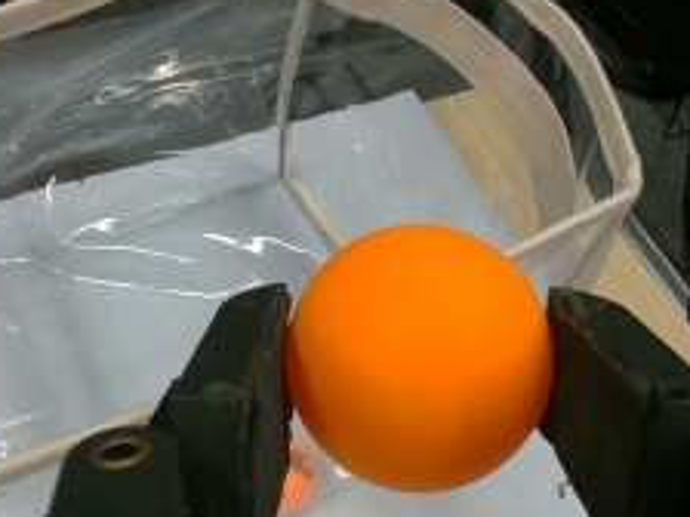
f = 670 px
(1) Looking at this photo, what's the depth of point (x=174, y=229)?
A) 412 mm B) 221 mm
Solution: A
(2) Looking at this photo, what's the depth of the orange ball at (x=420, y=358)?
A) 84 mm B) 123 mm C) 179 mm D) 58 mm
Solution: A
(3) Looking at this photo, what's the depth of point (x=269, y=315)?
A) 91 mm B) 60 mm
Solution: A
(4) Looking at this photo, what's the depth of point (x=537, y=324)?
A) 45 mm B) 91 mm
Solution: B
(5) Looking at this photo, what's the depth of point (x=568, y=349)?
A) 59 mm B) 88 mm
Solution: B
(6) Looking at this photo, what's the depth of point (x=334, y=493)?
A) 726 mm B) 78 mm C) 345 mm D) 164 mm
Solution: C
